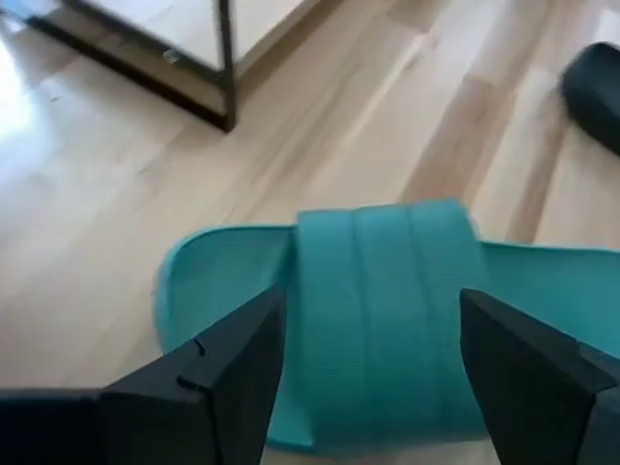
Input: I want to know how far the teal slide at (423,324) is from the camera.
a: 16.2 centimetres
b: 33.7 centimetres
Output: a
Input: Range to the spot at pixel (35,237)?
a: 80.4 centimetres
b: 43.4 centimetres
c: 148.9 centimetres
d: 23.4 centimetres
Output: d
Input: Farther one, the spot at pixel (218,435) or the spot at pixel (191,160)?
a: the spot at pixel (218,435)
b: the spot at pixel (191,160)
Output: b
Input: How far does the camera sit from the spot at pixel (154,169)?
a: 49.3 centimetres
b: 26.3 centimetres
c: 92.5 centimetres
d: 173.6 centimetres
Output: b
Input: need distance the teal slide at (423,324) to the spot at pixel (512,366)
a: 8.7 centimetres
b: 4.1 centimetres
Output: a
Input: If I'm looking through this camera, how far away is the spot at pixel (512,366)?
a: 14.2 centimetres
b: 7.5 centimetres
c: 26.6 centimetres
d: 4.0 centimetres
Output: b
Input: quick q: the spot at pixel (36,187) under 13 centimetres from the cam?
a: No
b: Yes
Output: a
Input: What's the camera depth reading for the spot at pixel (204,153)?
a: 12.6 centimetres
b: 27.2 centimetres
Output: b
